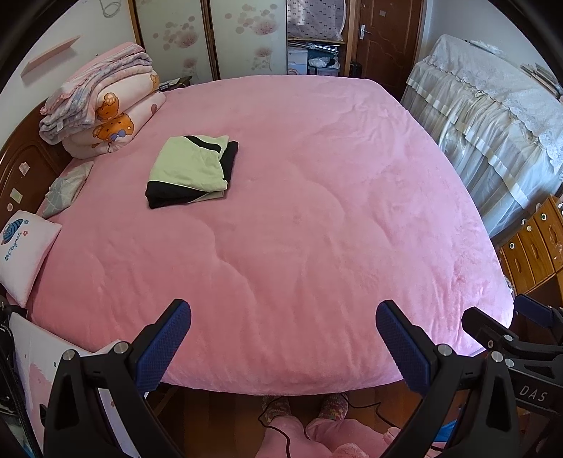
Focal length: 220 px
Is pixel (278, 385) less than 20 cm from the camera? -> no
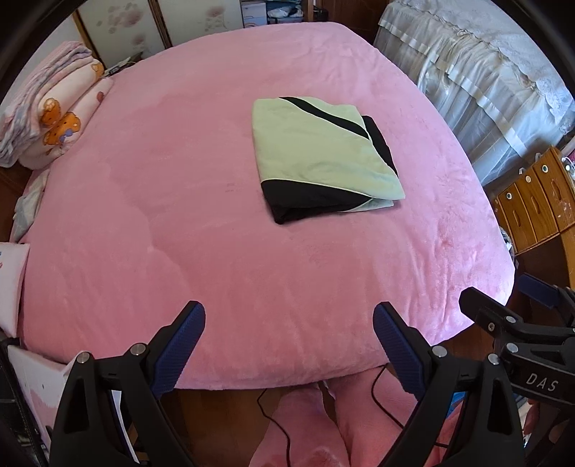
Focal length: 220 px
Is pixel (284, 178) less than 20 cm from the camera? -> no
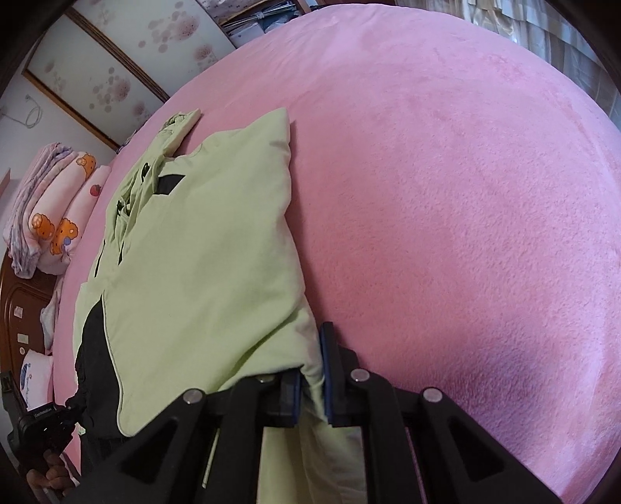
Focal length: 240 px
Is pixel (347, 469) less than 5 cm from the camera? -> no
